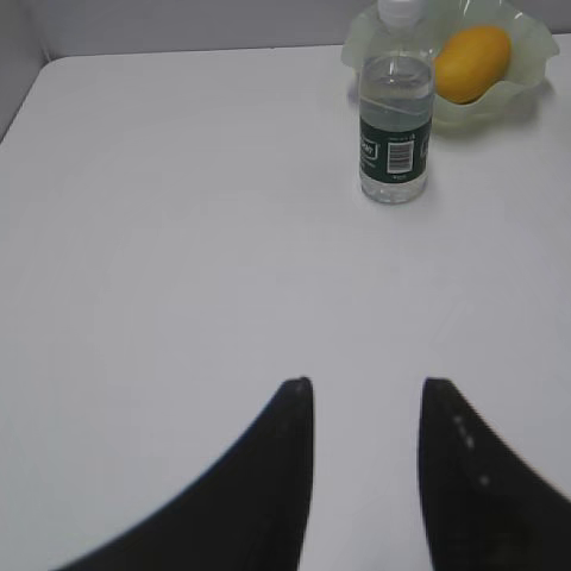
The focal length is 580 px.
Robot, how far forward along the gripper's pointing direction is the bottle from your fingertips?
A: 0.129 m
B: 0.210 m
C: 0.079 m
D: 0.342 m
D
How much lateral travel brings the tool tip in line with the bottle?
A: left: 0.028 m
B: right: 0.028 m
B
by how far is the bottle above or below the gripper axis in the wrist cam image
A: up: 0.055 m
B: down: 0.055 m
A
